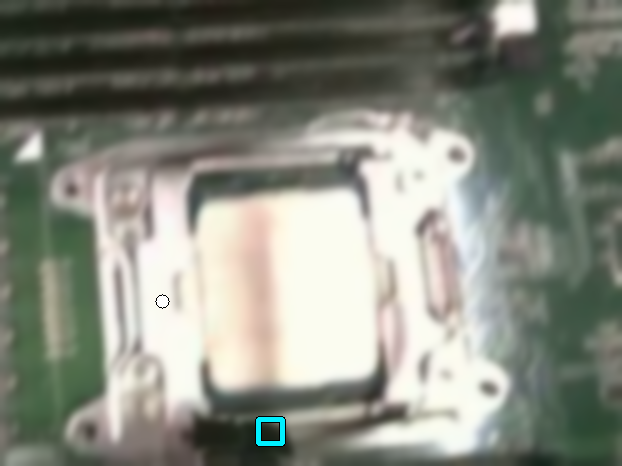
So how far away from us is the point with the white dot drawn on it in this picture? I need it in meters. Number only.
0.179
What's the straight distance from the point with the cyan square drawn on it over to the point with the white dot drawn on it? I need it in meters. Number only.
0.039
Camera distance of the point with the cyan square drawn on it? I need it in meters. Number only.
0.162
